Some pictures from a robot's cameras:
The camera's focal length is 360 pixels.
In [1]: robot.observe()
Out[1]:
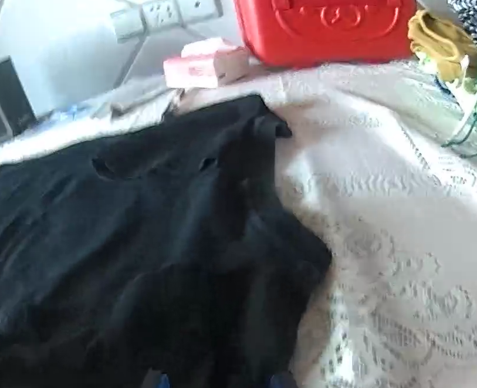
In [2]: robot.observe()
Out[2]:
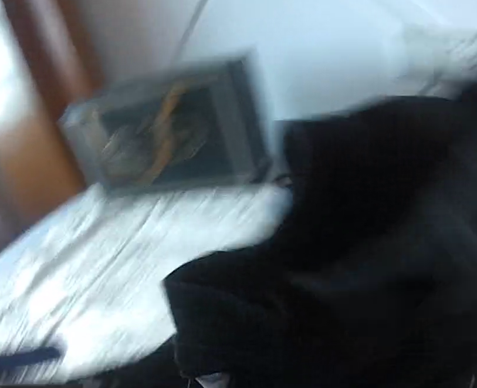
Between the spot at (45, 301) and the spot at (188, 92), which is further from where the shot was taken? The spot at (188, 92)
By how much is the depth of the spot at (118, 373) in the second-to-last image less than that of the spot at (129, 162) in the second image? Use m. 0.378 meters
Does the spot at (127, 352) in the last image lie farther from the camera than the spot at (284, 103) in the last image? No
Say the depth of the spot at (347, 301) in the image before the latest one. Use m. Around 0.185 meters
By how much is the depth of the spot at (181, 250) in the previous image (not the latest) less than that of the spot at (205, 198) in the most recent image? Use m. 0.282 meters
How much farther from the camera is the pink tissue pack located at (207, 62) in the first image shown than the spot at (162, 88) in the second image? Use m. 0.080 meters
